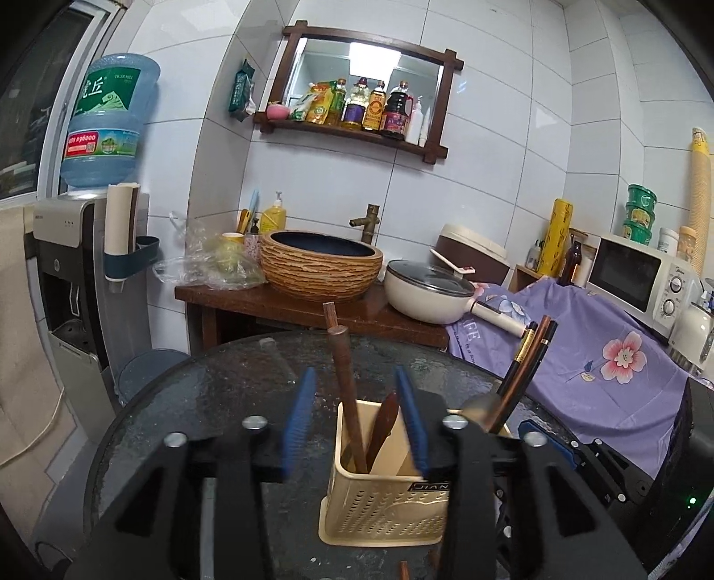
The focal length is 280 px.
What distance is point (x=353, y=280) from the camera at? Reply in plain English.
About 741 millimetres.
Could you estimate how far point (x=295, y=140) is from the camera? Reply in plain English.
Point (x=295, y=140) sits about 934 millimetres away.
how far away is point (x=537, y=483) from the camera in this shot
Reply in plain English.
The depth is 45 millimetres.
